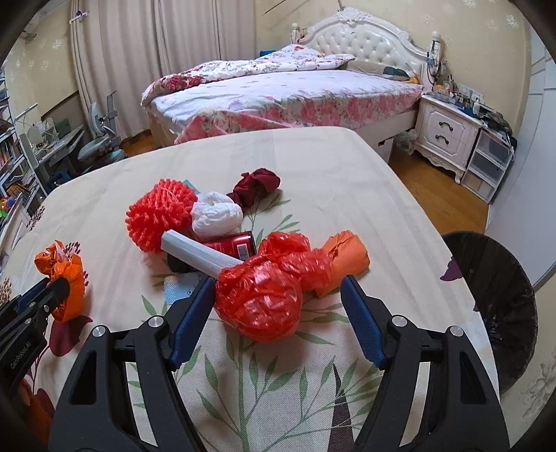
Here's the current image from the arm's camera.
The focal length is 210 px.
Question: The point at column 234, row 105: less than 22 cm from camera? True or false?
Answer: false

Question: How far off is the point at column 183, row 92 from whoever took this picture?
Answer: 91.1 cm

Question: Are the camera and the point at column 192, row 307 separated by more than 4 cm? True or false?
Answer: true

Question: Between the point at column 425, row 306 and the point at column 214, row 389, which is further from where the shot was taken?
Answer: the point at column 425, row 306

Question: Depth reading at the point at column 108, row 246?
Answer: 18.4 cm

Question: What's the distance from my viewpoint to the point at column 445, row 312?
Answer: 11.8 cm

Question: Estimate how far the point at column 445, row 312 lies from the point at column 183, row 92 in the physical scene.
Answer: 128.5 cm

